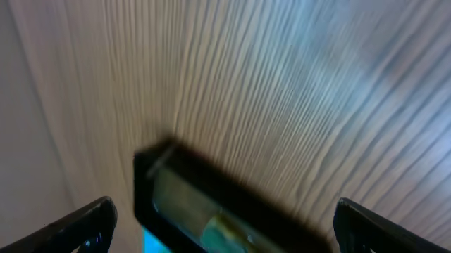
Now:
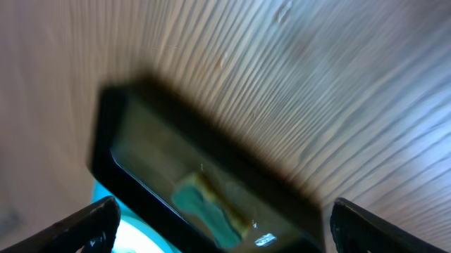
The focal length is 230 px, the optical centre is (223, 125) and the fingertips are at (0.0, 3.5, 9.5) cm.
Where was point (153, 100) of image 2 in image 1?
[172, 159]
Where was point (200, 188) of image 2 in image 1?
[220, 228]
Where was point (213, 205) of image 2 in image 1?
[233, 242]
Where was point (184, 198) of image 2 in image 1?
[208, 237]
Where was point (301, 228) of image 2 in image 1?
out of view
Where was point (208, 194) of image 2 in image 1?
[229, 232]
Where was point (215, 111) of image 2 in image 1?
[222, 162]
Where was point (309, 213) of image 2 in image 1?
[318, 248]
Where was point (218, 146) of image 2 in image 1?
[227, 191]
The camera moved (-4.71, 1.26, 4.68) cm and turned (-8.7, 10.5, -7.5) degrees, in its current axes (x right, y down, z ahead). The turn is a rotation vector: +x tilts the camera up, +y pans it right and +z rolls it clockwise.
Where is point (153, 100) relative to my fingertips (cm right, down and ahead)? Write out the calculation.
Match in image 1: (172, 159)
Lens distortion: small
Corrected for the turn = (172, 159) rotated by (8.7, -10.5, 7.5) degrees = (124, 115)
Disparity in x = 124 − 153 = -29 px
Pixels from centre = 124 − 223 = -99 px
Depth = (focal length × move right − pixels from centre × move ahead) ÷ disparity = (230 × (-4.71) − (-99) × 4.68) ÷ (-29) = (-1083.3 − (-463.32)) ÷ (-29) = -619.98 ÷ (-29) = 21.4 cm
Right of the camera = (x − centre x) × depth ÷ focal length = (153 − 223) × 21.4 ÷ 230 = -6.5 cm
Down from the camera = (y − centre y) × depth ÷ focal length = (100 − 125) × 21.4 ÷ 230 = -2.3 cm
Offset = (right, down, depth) − fingertips = (-6.5, -2.3, 21.4) − (0.0, 3.5, 9.5) = (-6.5, -5.8, 11.9) cm
If I closed now, would that point be between the fingertips? no
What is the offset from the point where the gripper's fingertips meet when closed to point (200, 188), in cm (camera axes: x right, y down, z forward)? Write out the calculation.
Match in image 1: (220, 228)
Lens distortion: small
Corrected for the turn = (220, 228) rotated by (8.7, -10.5, 7.5) degrees = (168, 186)
Disparity in x = 168 − 200 = -32 px
Pixels from centre = 168 − 223 = -55 px
Depth = (focal length × move right − pixels from centre × move ahead) ÷ disparity = (230 × (-4.71) − (-55) × 4.68) ÷ (-32) = (-1083.3 − (-257.4)) ÷ (-32) = -825.9 ÷ (-32) = 25.8 cm
Right of the camera = (x − centre x) × depth ÷ focal length = (200 − 223) × 25.8 ÷ 230 = -2.6 cm
Down from the camera = (y − centre y) × depth ÷ focal length = (188 − 125) × 25.8 ÷ 230 = 7.1 cm
Offset = (right, down, depth) − fingertips = (-2.6, 7.1, 25.8) − (0.0, 3.5, 9.5) = (-2.6, 3.6, 16.3) cm
If I closed now, would that point be between the fingertips? no
